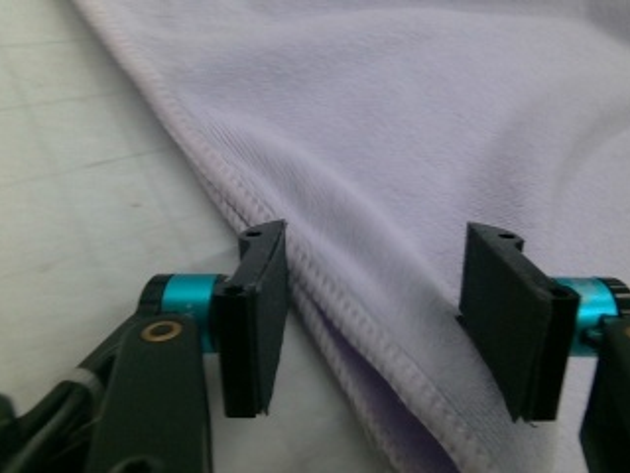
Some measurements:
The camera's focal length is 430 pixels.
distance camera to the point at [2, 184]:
104 millimetres
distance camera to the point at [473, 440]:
84 millimetres
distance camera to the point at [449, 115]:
183 millimetres
